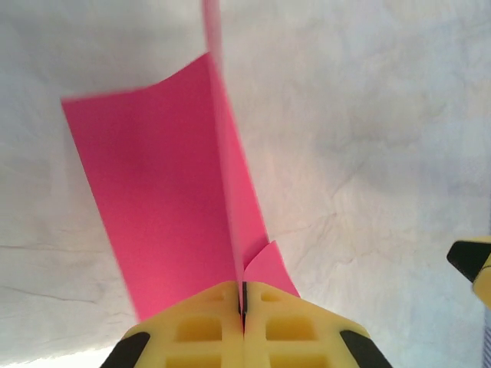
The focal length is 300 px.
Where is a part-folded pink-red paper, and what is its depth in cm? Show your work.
Position in the image: (159, 147)
Endpoints: (92, 190), (241, 149)
Apparent size = sqrt((241 - 92)^2 + (190 - 149)^2) = 155 px
Actual size: about 10.2 cm
Distance = focal length * actual size / apparent size = 300 * 10.2 / 155 = 19.7 cm
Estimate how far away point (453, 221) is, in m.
0.46
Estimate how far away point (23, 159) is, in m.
0.14
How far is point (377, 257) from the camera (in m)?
0.33
